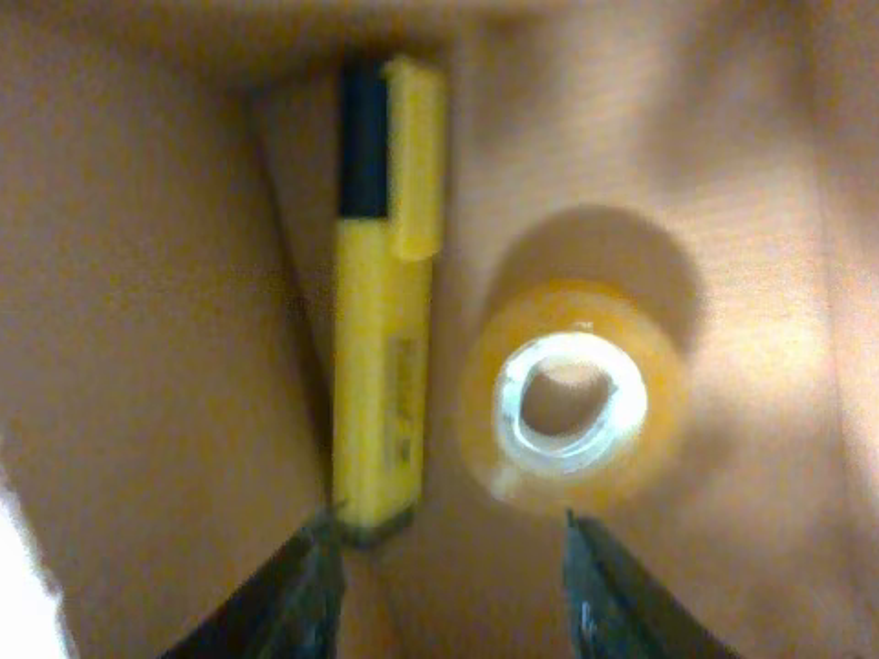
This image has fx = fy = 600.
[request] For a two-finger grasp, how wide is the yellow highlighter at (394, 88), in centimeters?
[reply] 2.4 centimeters or so.
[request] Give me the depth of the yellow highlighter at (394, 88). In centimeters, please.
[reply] Its depth is about 13.5 centimeters.
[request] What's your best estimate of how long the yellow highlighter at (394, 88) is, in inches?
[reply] 4.7 inches end to end.
